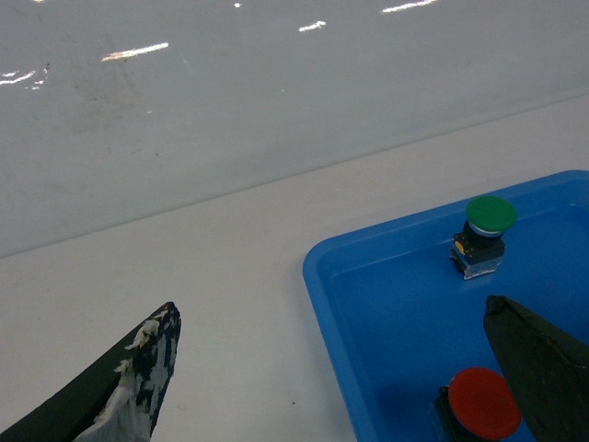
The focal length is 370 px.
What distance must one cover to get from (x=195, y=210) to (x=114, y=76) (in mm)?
173

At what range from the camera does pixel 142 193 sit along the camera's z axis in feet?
1.594

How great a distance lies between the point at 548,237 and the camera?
14.58 inches

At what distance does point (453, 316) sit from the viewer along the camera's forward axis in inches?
12.79

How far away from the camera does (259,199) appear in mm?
471

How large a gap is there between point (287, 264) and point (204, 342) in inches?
4.38

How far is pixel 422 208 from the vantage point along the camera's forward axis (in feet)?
1.398

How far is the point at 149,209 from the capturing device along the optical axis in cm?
49.7

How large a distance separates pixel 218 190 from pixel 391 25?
0.987 ft

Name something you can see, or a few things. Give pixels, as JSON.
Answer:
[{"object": "red button", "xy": [483, 401]}]

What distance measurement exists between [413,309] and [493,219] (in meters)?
0.103

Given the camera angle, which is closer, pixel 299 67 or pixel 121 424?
pixel 121 424

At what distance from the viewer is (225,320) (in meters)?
0.354

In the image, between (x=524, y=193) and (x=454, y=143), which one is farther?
(x=454, y=143)

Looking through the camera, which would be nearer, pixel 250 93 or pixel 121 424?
pixel 121 424

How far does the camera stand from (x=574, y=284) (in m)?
0.333

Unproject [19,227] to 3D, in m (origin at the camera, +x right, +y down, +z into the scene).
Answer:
(-0.358, -0.003, 0.470)

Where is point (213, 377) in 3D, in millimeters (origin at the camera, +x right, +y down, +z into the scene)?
(-76, 126, 318)
